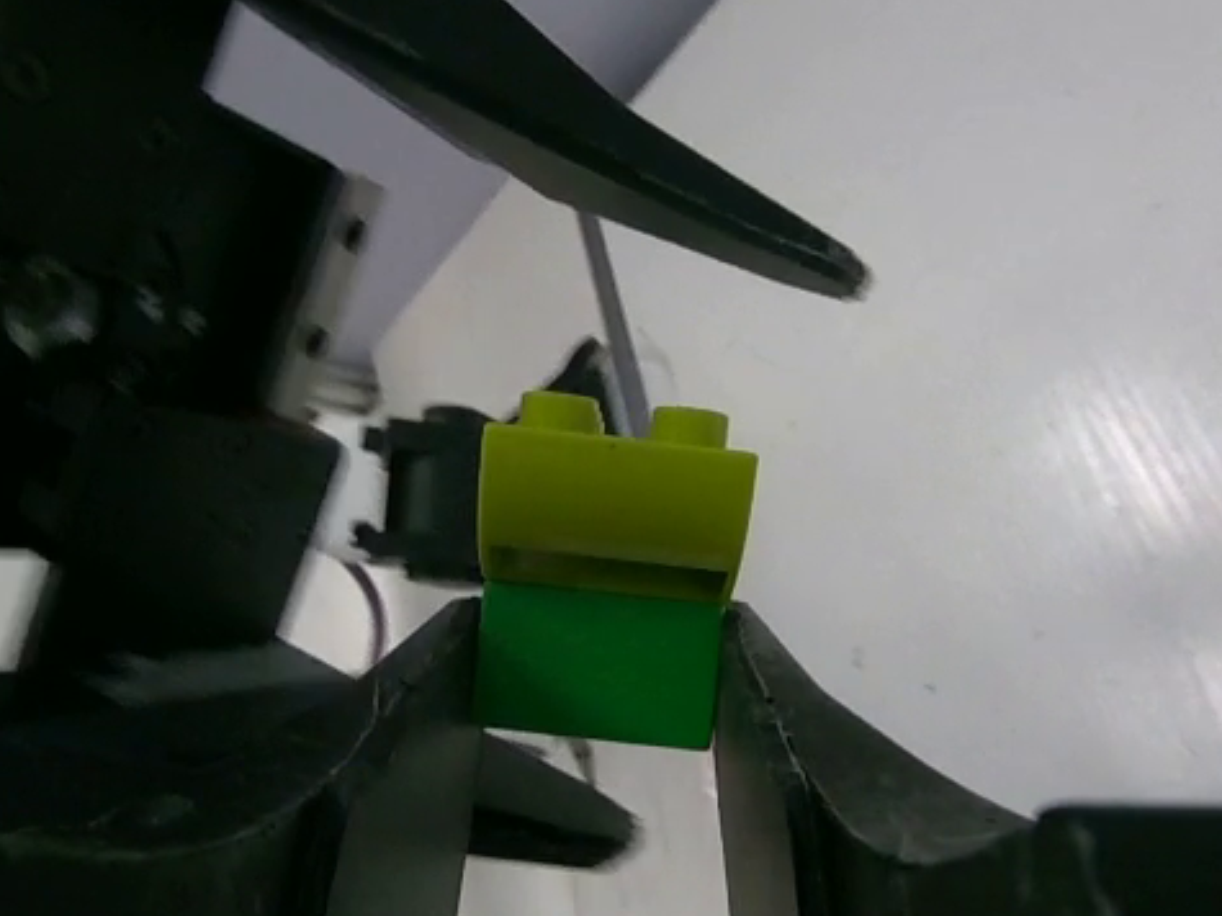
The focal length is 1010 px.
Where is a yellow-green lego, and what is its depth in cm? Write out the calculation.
Location: (582, 510)
Edges: (478, 482), (749, 511)
Span in the image = sqrt((749 - 478)**2 + (511 - 482)**2) = 273 px
True span ~ 3.4 cm
Depth = focal length * true span / span in the image = 1010 * 3.4 / 273 = 12.6 cm
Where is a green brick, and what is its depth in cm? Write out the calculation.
Location: (582, 665)
Edges: (590, 736), (605, 592)
Span in the image = sqrt((605 - 590)**2 + (736 - 592)**2) = 145 px
True span ~ 1.9 cm
Depth = focal length * true span / span in the image = 1010 * 1.9 / 145 = 13.2 cm
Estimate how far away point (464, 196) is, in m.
0.75
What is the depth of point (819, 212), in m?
0.50
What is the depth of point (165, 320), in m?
0.15
